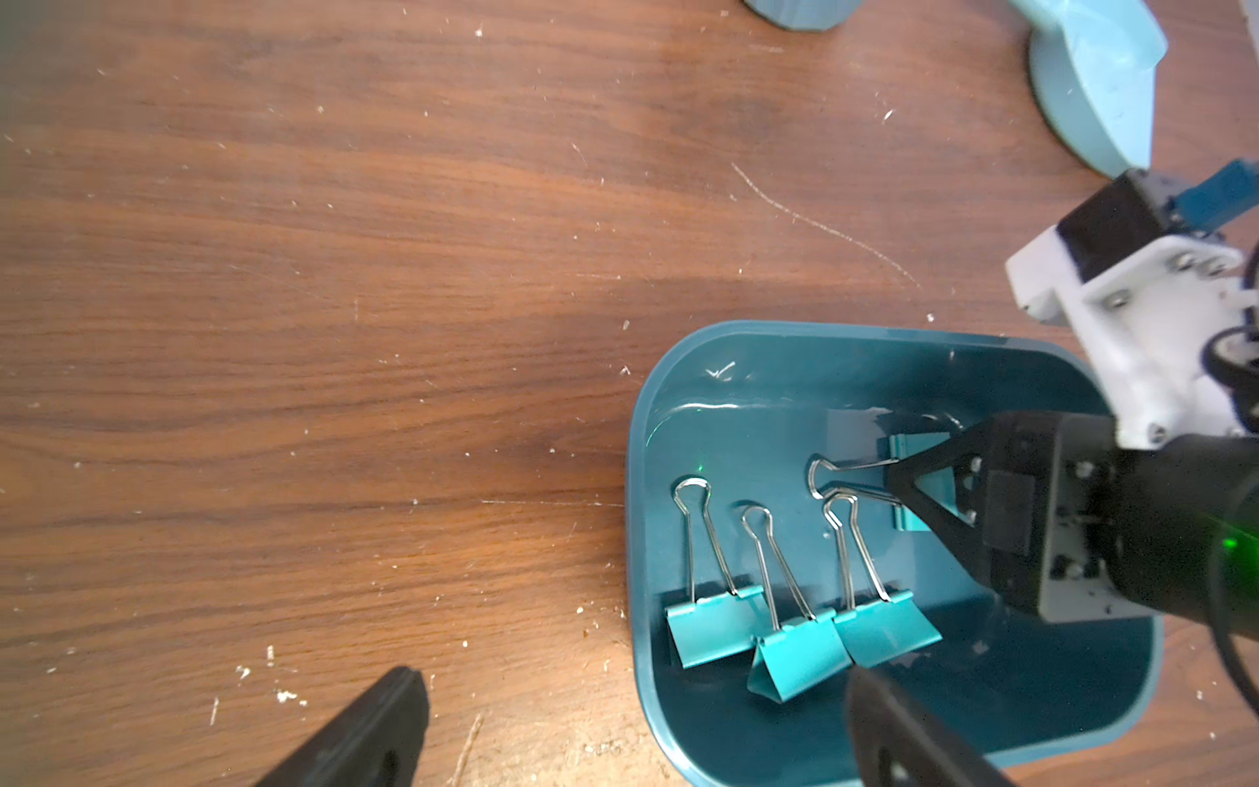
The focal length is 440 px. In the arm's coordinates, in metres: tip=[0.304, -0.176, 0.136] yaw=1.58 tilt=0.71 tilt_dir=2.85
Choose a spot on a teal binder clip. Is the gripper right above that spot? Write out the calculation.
Teal binder clip: pixel (719, 624)
Spot straight below the gripper: (568, 586)
Offset right in the image ≈ 0.070 m
Offset up in the image ≈ -0.017 m
Image right, in the arm's axes = (cos(yaw), sin(yaw)) = (cos(1.58), sin(1.58)) = (-0.009, 1.000)
Image up, in the arm's axes = (-sin(yaw), cos(yaw)) = (-1.000, -0.009)
Move = offset right × image right + offset up × image up = 0.070 × (-0.009, 1.000) + (-0.017) × (-1.000, -0.009) = (0.016, 0.070) m
Goal = tip + move = (0.304, -0.176) + (0.016, 0.070) = (0.320, -0.106) m
Length of the move = √(0.016² + 0.070²) = 0.072 m
Lined up (within 0.02 m)? 0.072 ≥ 0.02, so no
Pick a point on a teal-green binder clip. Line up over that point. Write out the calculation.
Teal-green binder clip: pixel (885, 629)
Spot straight below the gripper: (568, 586)
Offset right in the image ≈ 0.161 m
Offset up in the image ≈ -0.024 m
Image right, in the arm's axes = (cos(yaw), sin(yaw)) = (cos(1.58), sin(1.58)) = (-0.009, 1.000)
Image up, in the arm's axes = (-sin(yaw), cos(yaw)) = (-1.000, -0.009)
Move = offset right × image right + offset up × image up = 0.161 × (-0.009, 1.000) + (-0.024) × (-1.000, -0.009) = (0.023, 0.161) m
Goal = tip + move = (0.304, -0.176) + (0.023, 0.161) = (0.327, -0.015) m
Length of the move = √(0.023² + 0.161²) = 0.163 m
Lined up before the move (within 0.02 m)? 0.163 ≥ 0.02, so no
